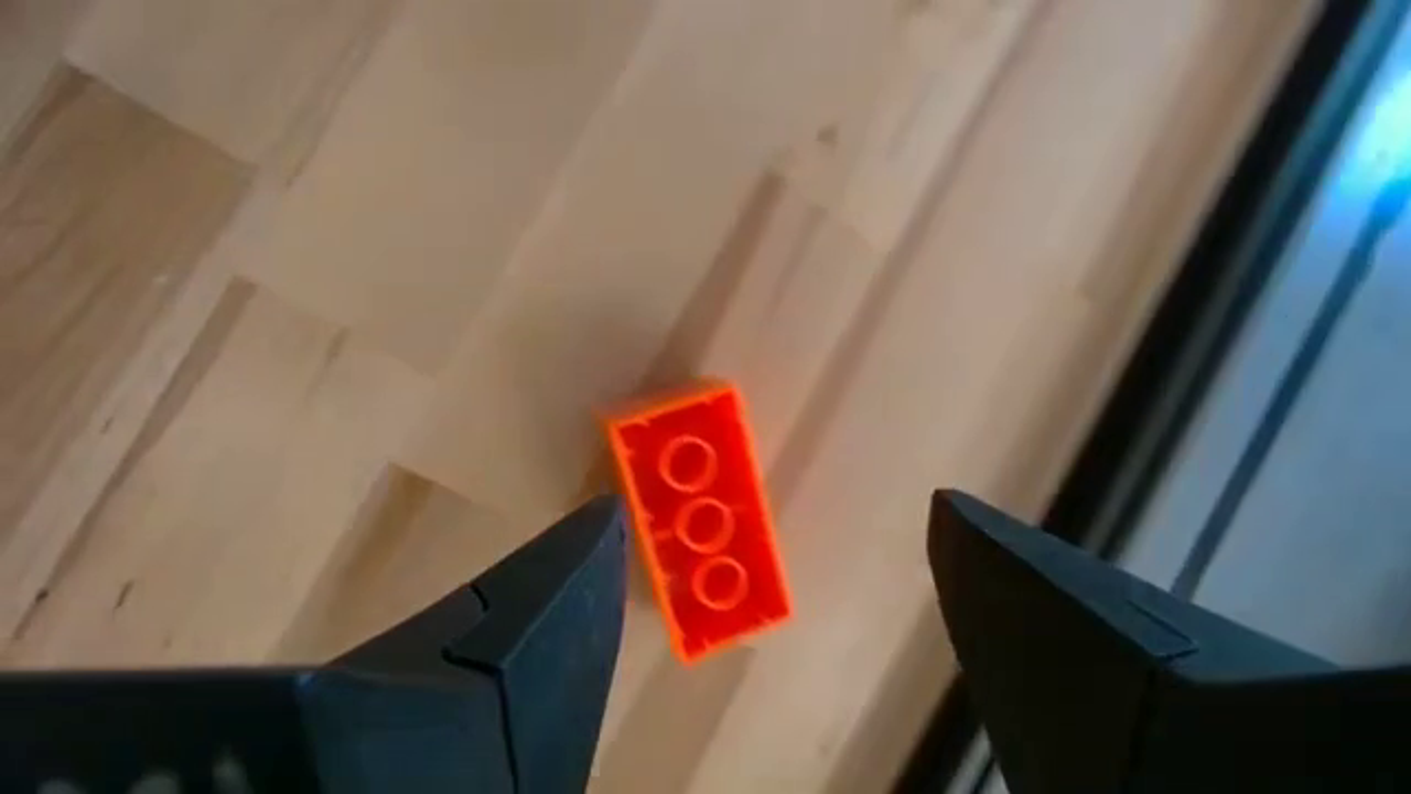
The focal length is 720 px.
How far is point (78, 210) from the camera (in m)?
0.141
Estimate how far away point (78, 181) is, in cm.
14.1
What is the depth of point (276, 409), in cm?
15.8
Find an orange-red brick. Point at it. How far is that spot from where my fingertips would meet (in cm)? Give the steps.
Where the fingertips would meet: at (788, 521), depth ≈ 10.9 cm
Orange-red brick: at (702, 548), depth ≈ 17.4 cm
Forward = object depth - fingertip depth = 17.4 - 10.9 = 6.5 cm
Right of the fingertips ≈ -1.5 cm
Down from the fingertips ≈ 1.8 cm
Total distance = √(forward² + right² + down²) = √(6.5² + (-1.5)² + 1.8²) = 6.9 cm
